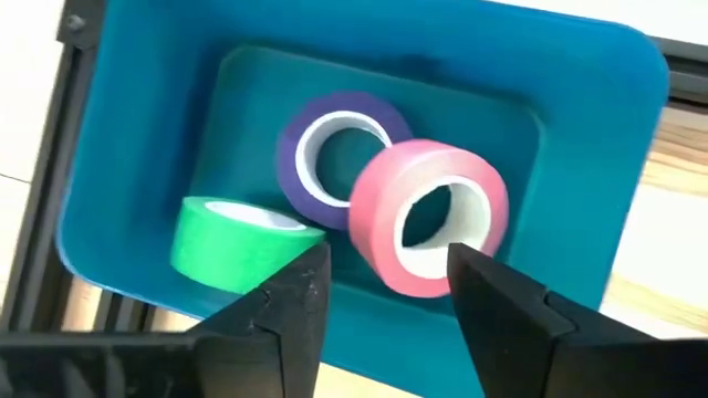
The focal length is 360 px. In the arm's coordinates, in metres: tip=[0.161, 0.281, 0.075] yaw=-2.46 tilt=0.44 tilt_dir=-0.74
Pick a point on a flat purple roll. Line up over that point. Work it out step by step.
Flat purple roll: pixel (331, 144)
Where the gripper would land: (388, 260)
Gap right in the image ≈ -0.028 m
Gap up in the image ≈ 0.055 m
Image right, in the arm's axes = (cos(yaw), sin(yaw)) = (cos(-2.46), sin(-2.46)) = (-0.777, -0.630)
Image up, in the arm's axes = (-sin(yaw), cos(yaw)) = (0.630, -0.777)
Move = gap right × image right + gap up × image up = -0.028 × (-0.777, -0.630) + 0.055 × (0.630, -0.777) = (0.056, -0.025) m
New position = tip + move = (0.161, 0.281) + (0.056, -0.025) = (0.217, 0.256) m
Distance to move = √(0.056² + (-0.025)²) = 0.061 m
Lined up to begin with (within 0.02 m)? 0.061 ≥ 0.02, so no
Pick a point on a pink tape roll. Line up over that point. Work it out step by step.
Pink tape roll: pixel (426, 221)
Where the gripper would land: (388, 260)
Gap right in the image ≈ 0.019 m
Gap up in the image ≈ 0.014 m
Image right, in the arm's axes = (cos(yaw), sin(yaw)) = (cos(-2.46), sin(-2.46)) = (-0.777, -0.630)
Image up, in the arm's axes = (-sin(yaw), cos(yaw)) = (0.630, -0.777)
Move = gap right × image right + gap up × image up = 0.019 × (-0.777, -0.630) + 0.014 × (0.630, -0.777) = (-0.006, -0.023) m
New position = tip + move = (0.161, 0.281) + (-0.006, -0.023) = (0.155, 0.258) m
Distance to move = √((-0.006)² + (-0.023)²) = 0.024 m
Lined up to begin with (within 0.02 m)? 0.024 ≥ 0.02, so no
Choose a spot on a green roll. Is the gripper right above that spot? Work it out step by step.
Green roll: pixel (231, 243)
Where the gripper would land: (388, 260)
Gap right in the image ≈ -0.057 m
Gap up in the image ≈ 0.005 m
Image right, in the arm's axes = (cos(yaw), sin(yaw)) = (cos(-2.46), sin(-2.46)) = (-0.777, -0.630)
Image up, in the arm's axes = (-sin(yaw), cos(yaw)) = (0.630, -0.777)
Move = gap right × image right + gap up × image up = -0.057 × (-0.777, -0.630) + 0.005 × (0.630, -0.777) = (0.047, 0.032) m
New position = tip + move = (0.161, 0.281) + (0.047, 0.032) = (0.208, 0.313) m
Distance to move = √(0.047² + 0.032²) = 0.057 m
Lined up (within 0.02 m)? 0.057 ≥ 0.02, so no
